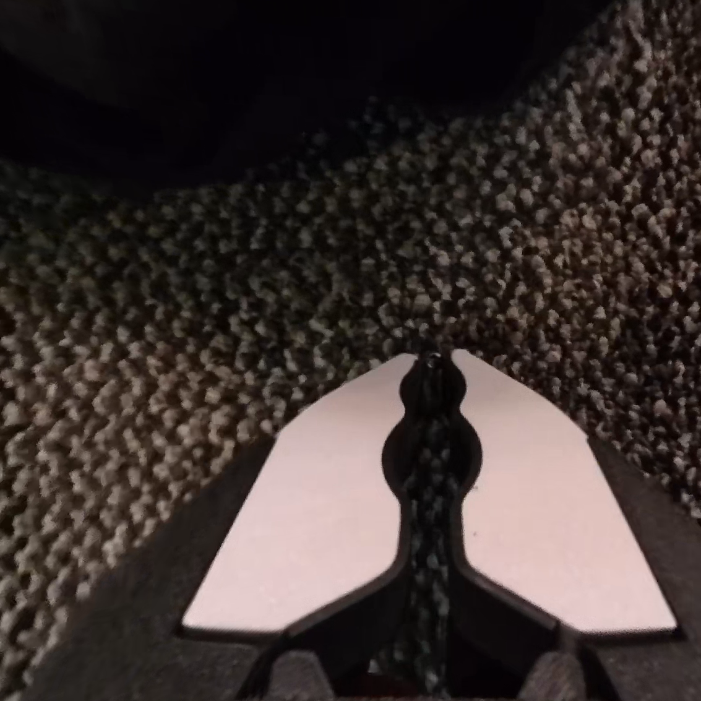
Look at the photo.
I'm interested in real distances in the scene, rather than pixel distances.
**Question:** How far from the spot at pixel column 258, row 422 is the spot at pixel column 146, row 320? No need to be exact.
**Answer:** 4 cm

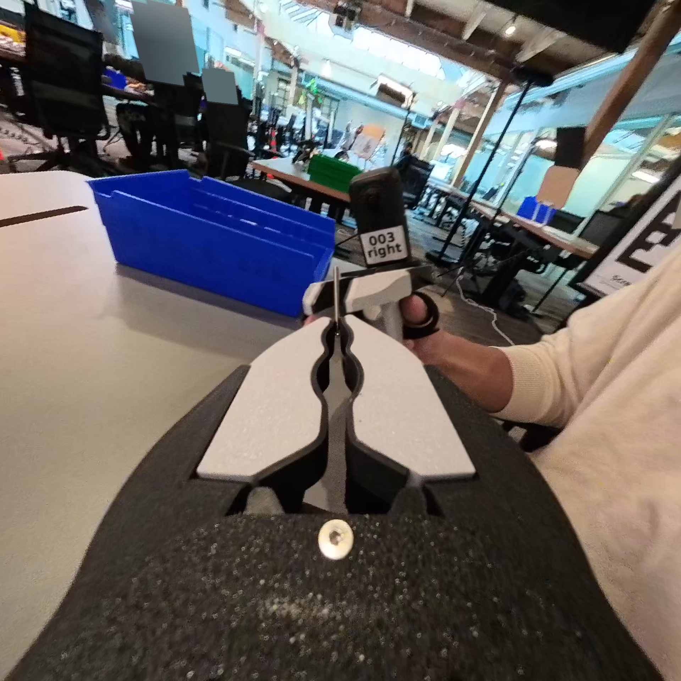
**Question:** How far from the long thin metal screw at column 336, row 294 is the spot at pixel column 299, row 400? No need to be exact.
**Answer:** 8 cm

